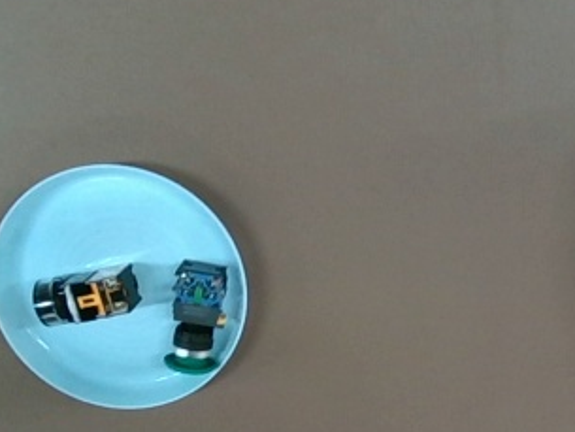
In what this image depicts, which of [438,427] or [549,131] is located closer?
[549,131]

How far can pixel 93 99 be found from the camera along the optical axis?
20.90 inches

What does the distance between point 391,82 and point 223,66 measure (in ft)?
0.38

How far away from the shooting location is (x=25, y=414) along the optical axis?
22.94 inches

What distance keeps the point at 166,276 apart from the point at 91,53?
16.1 centimetres

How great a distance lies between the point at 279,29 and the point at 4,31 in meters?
0.18

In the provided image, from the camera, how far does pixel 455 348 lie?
0.55 metres

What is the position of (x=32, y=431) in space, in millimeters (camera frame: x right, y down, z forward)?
(-203, 173, 585)

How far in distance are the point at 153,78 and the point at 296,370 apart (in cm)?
23.7

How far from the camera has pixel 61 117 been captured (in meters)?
0.54

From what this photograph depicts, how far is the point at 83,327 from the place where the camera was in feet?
1.85

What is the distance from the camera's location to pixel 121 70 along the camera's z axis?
526 mm

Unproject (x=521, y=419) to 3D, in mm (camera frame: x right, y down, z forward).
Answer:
(188, 163, 559)

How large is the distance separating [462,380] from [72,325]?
304mm

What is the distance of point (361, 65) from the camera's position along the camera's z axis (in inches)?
20.27

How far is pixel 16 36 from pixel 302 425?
34.7cm

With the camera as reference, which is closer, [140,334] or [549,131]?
[549,131]

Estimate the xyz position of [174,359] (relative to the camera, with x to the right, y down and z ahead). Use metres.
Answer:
(-0.083, 0.107, 0.541)

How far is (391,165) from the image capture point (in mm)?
527

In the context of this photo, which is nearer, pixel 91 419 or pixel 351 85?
pixel 351 85

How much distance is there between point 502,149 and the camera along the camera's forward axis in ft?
1.71
